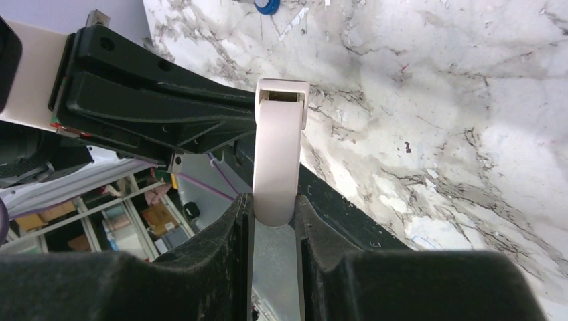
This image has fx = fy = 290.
The distance from the camera to pixel (x=350, y=105) is 254 mm.
Straight-line distance, pixel (x=128, y=19) to pixel (x=114, y=88): 555 mm.
Between pixel (x=426, y=303) and pixel (x=128, y=19), the greater distance from the camera belongs to pixel (x=128, y=19).
Of pixel (x=336, y=243) and pixel (x=402, y=79), the more distant from the viewpoint is pixel (x=402, y=79).
The z-distance from the camera to pixel (x=114, y=88) is 165 mm.
The range from the camera to pixel (x=433, y=59) is 184 mm.
As the crow flies, pixel (x=336, y=243) to pixel (x=426, y=303) is 52 mm.
